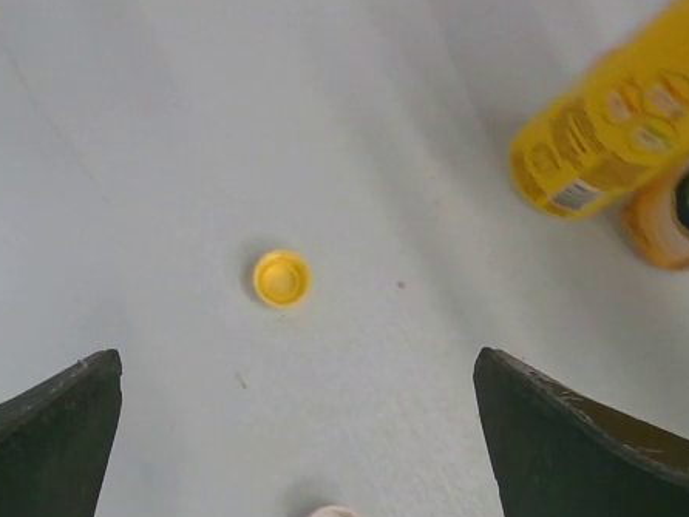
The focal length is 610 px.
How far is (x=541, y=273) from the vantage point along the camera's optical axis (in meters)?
0.371

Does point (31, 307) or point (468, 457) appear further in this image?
point (468, 457)

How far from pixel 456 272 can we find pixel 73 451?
0.888 ft

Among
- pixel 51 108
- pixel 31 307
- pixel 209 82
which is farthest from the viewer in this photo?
pixel 209 82

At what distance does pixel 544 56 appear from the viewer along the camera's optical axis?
16.64 inches

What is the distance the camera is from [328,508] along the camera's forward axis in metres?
0.289

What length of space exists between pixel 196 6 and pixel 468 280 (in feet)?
0.757

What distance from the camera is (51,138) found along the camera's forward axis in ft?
1.048

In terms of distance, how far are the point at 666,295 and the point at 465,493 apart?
0.606 ft

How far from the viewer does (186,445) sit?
290 millimetres

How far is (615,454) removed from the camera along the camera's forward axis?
0.086 metres

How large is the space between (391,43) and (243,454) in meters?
0.267

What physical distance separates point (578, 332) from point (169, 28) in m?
0.302

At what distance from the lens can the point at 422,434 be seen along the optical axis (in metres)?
0.323

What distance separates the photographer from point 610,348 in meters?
0.368

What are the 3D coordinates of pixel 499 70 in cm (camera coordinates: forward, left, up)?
(41.0, -10.1, 12.3)

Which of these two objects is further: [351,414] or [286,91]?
[286,91]

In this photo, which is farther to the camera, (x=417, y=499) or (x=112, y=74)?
(x=112, y=74)

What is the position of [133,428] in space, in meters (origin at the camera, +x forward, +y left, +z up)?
(0.285, 0.104, -0.083)

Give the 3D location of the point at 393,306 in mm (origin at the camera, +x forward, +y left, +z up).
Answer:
(340, -27, -27)

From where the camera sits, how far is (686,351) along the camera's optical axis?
0.381m

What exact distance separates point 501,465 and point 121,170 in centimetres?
26.5

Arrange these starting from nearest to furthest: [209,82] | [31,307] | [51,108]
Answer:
[31,307] < [51,108] < [209,82]
